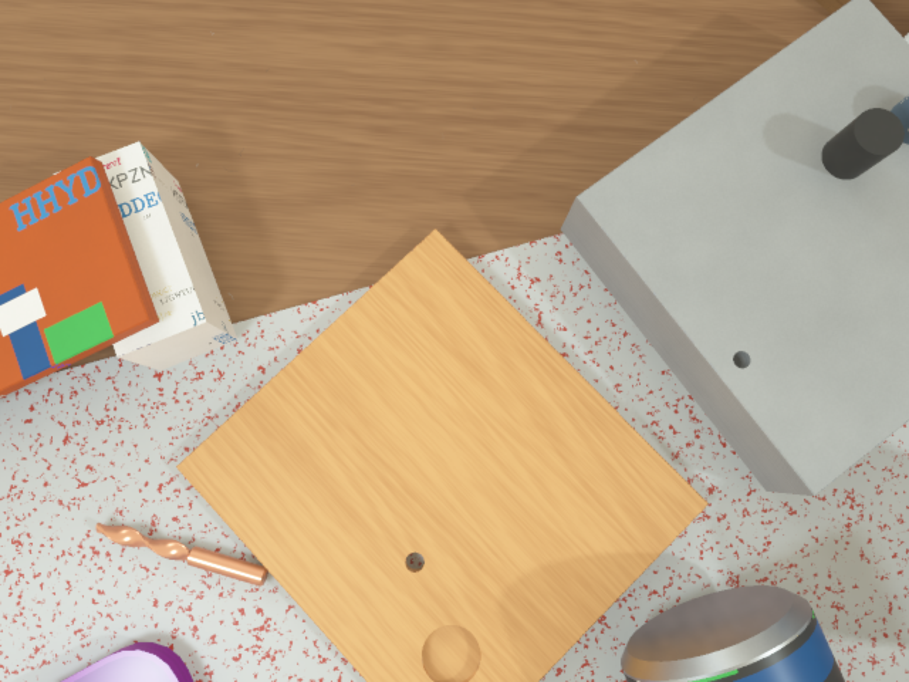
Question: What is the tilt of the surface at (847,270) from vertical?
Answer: about 90°

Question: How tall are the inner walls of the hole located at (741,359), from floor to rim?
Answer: about 9 millimetres

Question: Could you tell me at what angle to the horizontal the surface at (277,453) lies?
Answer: about 0°

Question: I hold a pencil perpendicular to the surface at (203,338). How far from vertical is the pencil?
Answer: about 90°

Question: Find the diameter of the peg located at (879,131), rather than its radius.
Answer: about 17 millimetres

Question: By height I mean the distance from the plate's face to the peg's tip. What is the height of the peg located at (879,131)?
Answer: about 22 millimetres

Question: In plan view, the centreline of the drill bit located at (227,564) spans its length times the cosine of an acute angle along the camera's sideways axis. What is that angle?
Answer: about 16°

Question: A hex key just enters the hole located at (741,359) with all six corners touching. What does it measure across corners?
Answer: about 6 millimetres

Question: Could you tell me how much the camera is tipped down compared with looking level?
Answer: about 81°

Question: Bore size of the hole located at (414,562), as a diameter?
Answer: about 7 millimetres

